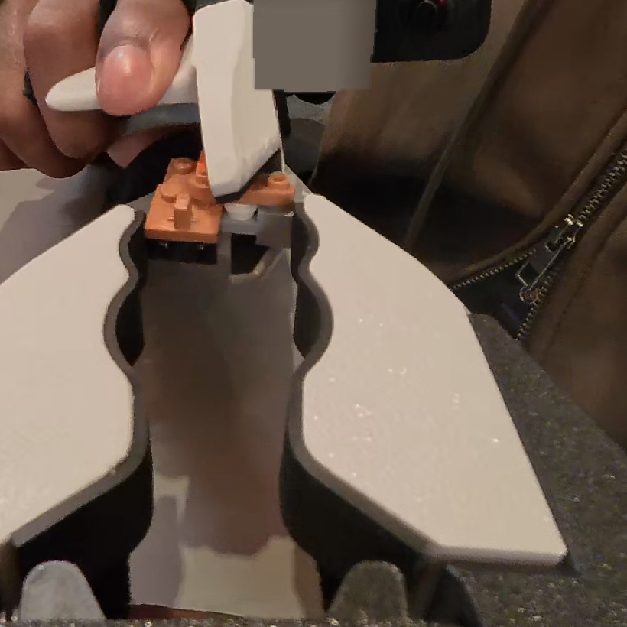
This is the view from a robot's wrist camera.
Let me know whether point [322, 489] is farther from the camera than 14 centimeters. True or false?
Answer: false
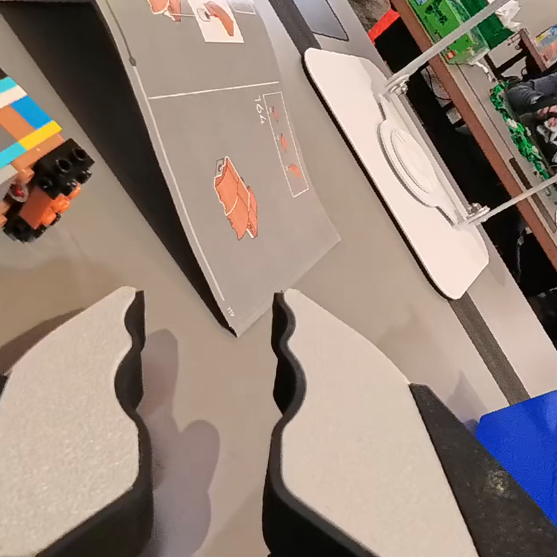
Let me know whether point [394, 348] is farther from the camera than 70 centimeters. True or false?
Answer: false
